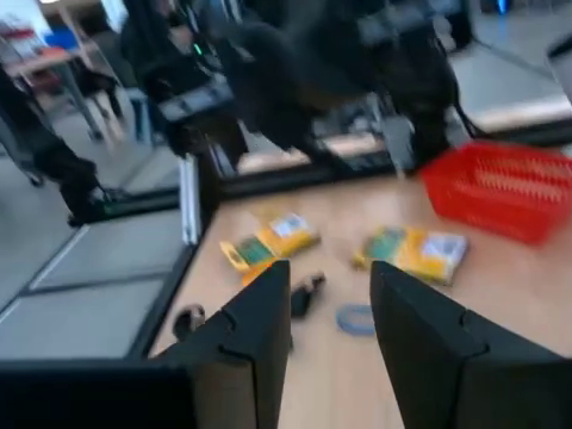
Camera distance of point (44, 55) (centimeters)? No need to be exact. 394
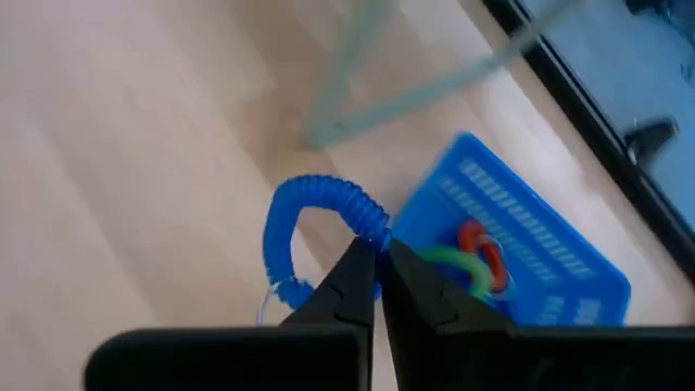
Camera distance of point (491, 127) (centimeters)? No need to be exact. 31
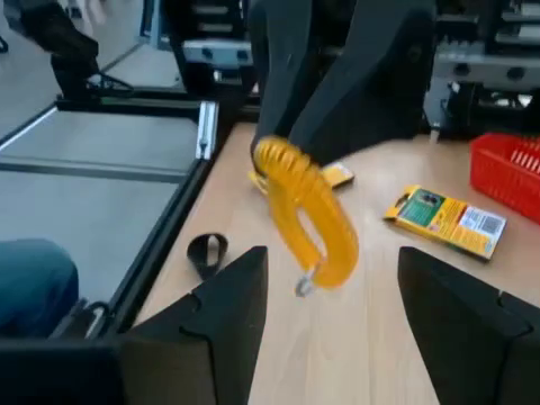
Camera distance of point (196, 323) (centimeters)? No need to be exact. 6
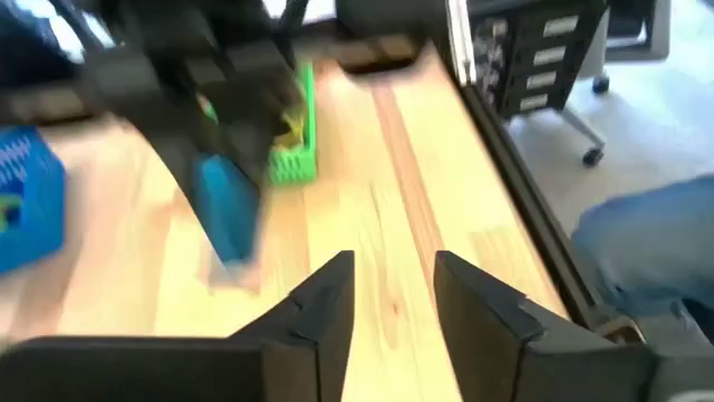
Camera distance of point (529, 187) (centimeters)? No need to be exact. 33
